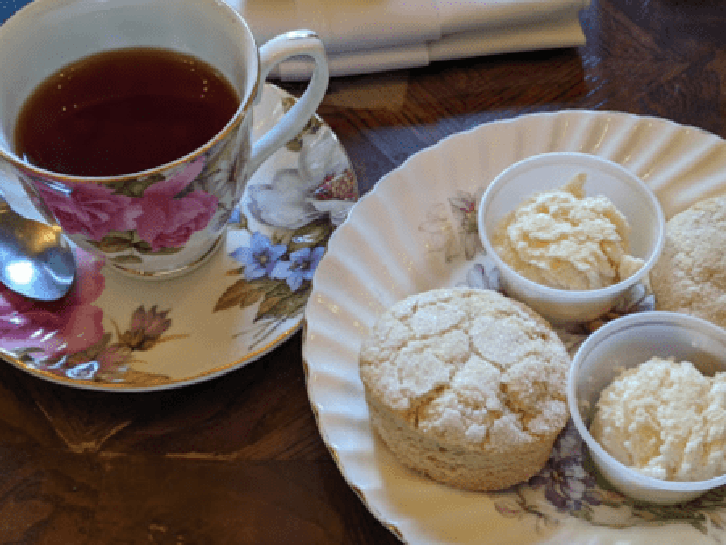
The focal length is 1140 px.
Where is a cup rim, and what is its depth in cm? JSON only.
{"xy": [675, 323], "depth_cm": 35.4}
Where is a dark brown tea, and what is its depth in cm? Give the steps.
Pixel: (123, 112)
Edges: (15, 134), (234, 91)
Size in the image = sqrt((234 - 15)^2 + (134 - 91)^2) = 223 px
Real size ≈ 7.1 cm
Depth = focal length * real size / size in the image = 1140 * 7.1 / 223 = 36.3 cm
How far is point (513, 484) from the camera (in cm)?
33.9
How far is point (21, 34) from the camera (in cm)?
35.3
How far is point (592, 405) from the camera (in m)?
0.352
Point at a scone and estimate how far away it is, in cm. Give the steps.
Pixel: (467, 386)
Edges: (376, 323), (550, 447)
Size in the image = sqrt((550 - 376)^2 + (447 - 323)^2) = 214 px
Real size ≈ 6.2 cm
Depth = focal length * real size / size in the image = 1140 * 6.2 / 214 = 33.0 cm
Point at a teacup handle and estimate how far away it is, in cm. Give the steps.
Pixel: (304, 104)
Edges: (250, 176), (305, 29)
Size in the image = sqrt((305 - 250)^2 + (176 - 29)^2) = 157 px
Real size ≈ 5.1 cm
Depth = focal length * real size / size in the image = 1140 * 5.1 / 157 = 37.0 cm
